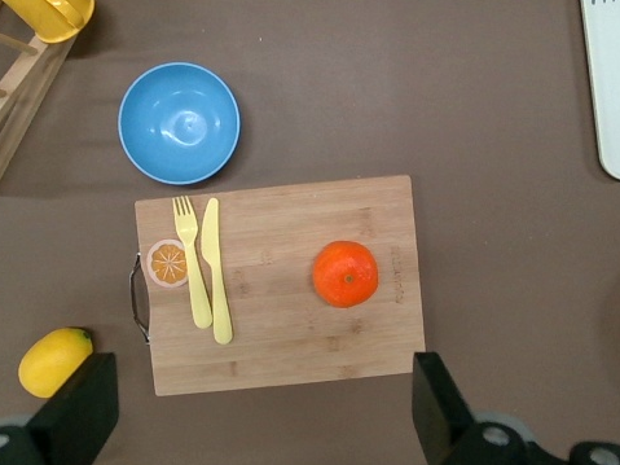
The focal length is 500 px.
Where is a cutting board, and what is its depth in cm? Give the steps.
Position in the image: (291, 340)
Edges: (149, 297), (419, 273)
Apparent span = √((419 − 149)² + (297 − 273)²) = 271 px
Physical span ≈ 32.3 cm
Depth = focal length × physical span / apparent span = 500 × 32.3 / 271 = 59.6 cm
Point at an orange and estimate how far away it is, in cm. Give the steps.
Position in the image: (343, 272)
Edges: (344, 241), (344, 307)
Apparent span = 307 − 241 = 66 px
Physical span ≈ 7.2 cm
Depth = focal length × physical span / apparent span = 500 × 7.2 / 66 = 54.5 cm
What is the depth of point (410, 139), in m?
0.61
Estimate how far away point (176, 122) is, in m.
0.59
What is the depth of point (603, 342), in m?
0.61
